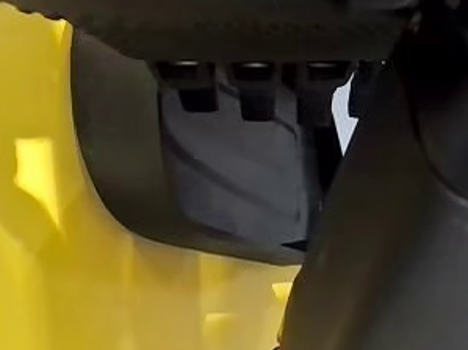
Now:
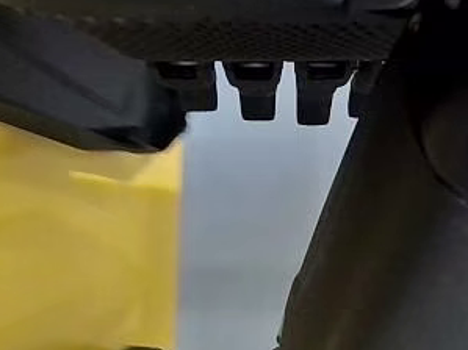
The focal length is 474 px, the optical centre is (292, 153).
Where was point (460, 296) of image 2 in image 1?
on the gripper
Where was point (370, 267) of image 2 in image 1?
on the gripper
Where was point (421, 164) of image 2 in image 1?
on the gripper
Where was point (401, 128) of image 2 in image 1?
on the gripper
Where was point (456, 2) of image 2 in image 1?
on the gripper
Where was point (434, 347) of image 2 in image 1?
on the gripper
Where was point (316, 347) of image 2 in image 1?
on the gripper
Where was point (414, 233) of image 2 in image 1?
on the gripper
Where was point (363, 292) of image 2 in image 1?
on the gripper
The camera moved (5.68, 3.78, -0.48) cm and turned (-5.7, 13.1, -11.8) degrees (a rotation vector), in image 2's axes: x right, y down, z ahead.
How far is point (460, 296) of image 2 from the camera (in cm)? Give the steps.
In image 1: it moves with the camera, so can't triangulate
Estimated depth ≈ 6.2 cm
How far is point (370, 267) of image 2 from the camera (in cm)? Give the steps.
In image 1: it moves with the camera, so can't triangulate
Estimated depth ≈ 6.7 cm
